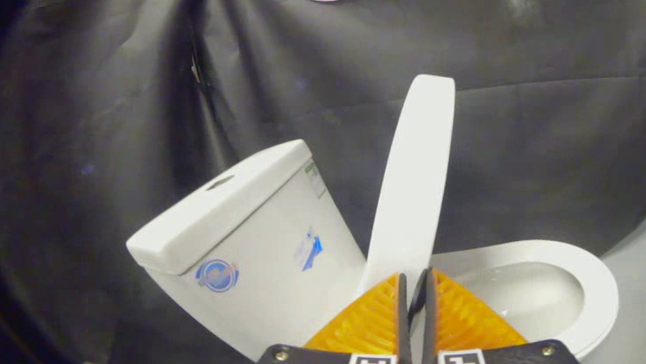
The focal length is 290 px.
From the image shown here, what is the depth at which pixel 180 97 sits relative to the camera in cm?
59.3

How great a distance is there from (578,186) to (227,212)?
78.8 centimetres

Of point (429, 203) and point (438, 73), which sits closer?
point (429, 203)

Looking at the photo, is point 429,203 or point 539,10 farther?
point 539,10

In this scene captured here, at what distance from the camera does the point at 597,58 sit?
1.232ft

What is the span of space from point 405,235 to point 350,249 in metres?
0.404

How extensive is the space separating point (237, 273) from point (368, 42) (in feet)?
1.989

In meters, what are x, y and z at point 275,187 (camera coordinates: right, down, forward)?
(-0.063, 0.007, 0.374)

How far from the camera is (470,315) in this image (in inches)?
3.54

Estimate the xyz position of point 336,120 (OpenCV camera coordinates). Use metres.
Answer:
(0.030, -0.178, 0.727)

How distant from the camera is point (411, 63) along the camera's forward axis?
0.590 m

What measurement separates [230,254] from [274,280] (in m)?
0.075

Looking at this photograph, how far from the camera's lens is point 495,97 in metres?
0.544

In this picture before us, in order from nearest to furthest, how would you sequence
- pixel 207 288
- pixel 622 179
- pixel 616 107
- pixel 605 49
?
1. pixel 207 288
2. pixel 605 49
3. pixel 616 107
4. pixel 622 179

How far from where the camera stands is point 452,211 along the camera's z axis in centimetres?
72.2

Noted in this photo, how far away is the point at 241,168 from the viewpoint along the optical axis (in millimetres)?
441

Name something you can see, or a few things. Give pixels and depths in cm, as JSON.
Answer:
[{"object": "tank", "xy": [251, 239], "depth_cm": 32.1}, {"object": "floor", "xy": [644, 271], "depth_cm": 43.3}, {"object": "black cloth wall", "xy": [547, 103], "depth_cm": 49.2}]

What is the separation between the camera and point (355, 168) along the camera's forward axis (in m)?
0.770
